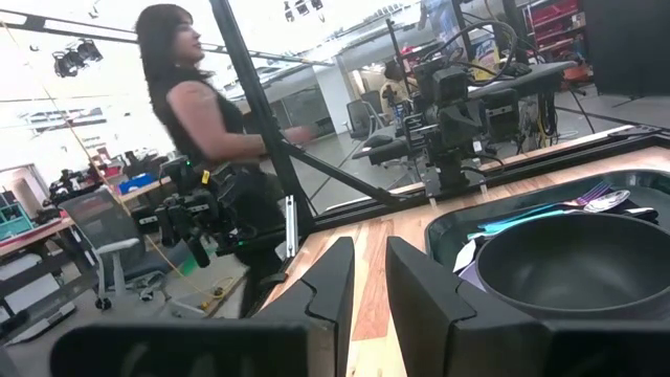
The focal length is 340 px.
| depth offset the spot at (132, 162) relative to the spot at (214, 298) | 120cm |
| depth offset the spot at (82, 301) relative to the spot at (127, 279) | 134cm |
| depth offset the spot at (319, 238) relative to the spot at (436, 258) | 30cm |
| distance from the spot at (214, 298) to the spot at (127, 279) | 76cm |
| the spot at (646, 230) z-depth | 30cm |
